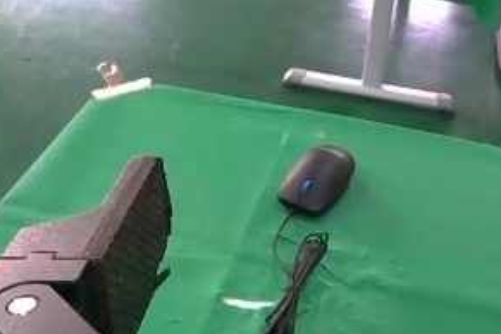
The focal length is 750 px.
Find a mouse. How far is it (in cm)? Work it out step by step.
Pixel: (317, 178)
Edges: (296, 162), (340, 198)
Size in pixels = sqrt((340 - 296)^2 + (198 - 162)^2) = 57 px
True size ≈ 6.0 cm
Distance from the camera = focal length * true size / size in pixels = 750 * 6.0 / 57 = 78.9 cm
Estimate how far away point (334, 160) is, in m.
0.795
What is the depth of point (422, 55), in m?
2.349
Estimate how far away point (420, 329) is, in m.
0.651
